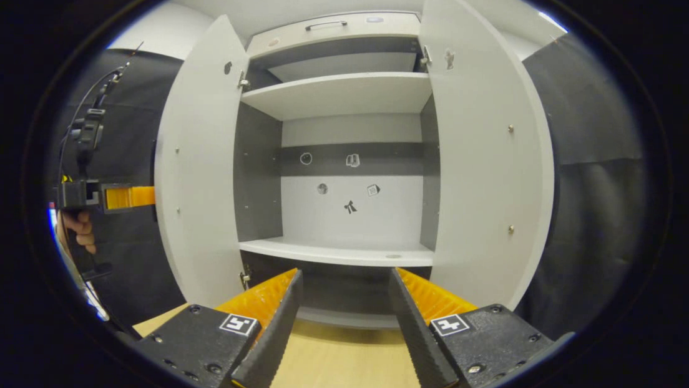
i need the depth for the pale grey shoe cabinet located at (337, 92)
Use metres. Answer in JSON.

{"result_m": 0.275}

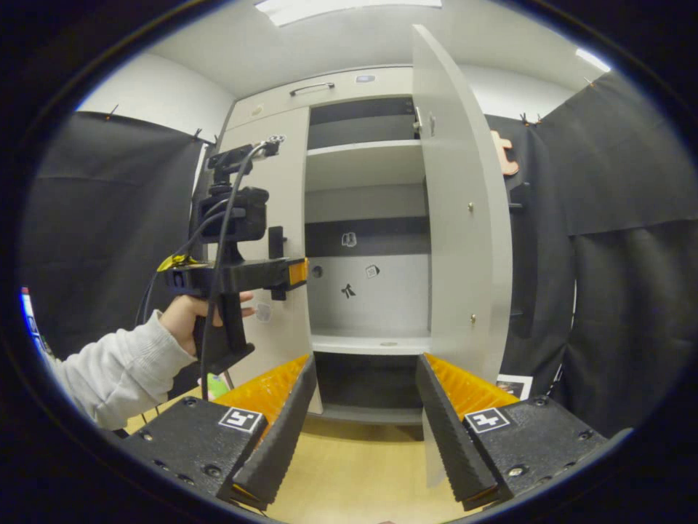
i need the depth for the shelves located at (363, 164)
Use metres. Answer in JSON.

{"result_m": 0.303}

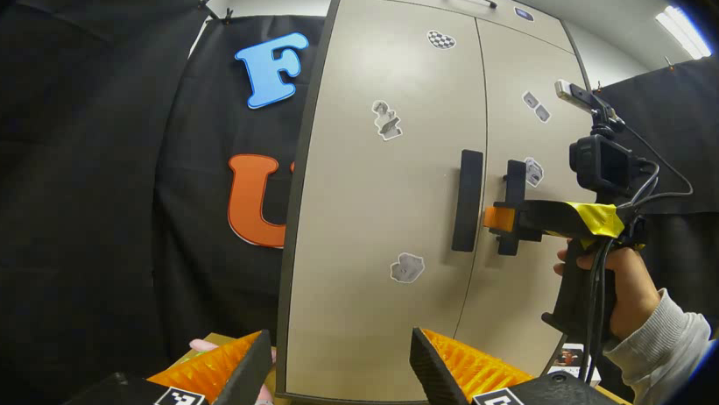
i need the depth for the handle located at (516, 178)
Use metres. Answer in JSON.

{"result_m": 0.316}

